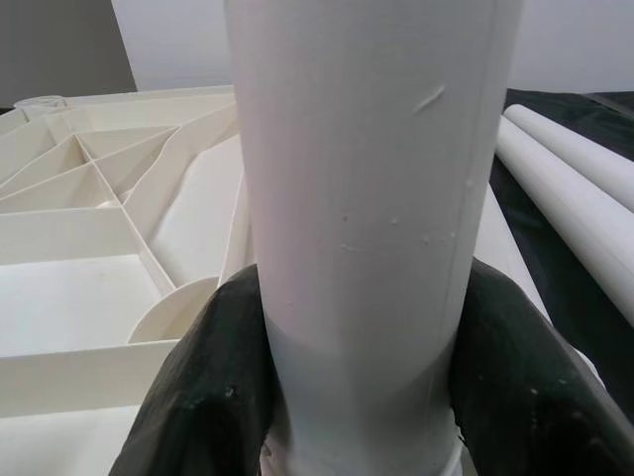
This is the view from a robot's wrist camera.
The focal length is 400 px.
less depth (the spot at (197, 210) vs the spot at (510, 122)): the spot at (197, 210)
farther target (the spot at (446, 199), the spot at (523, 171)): the spot at (523, 171)
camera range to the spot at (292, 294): 5.9 cm
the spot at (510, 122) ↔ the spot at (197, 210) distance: 26.4 cm
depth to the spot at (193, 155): 35.3 cm
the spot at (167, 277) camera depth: 19.0 cm
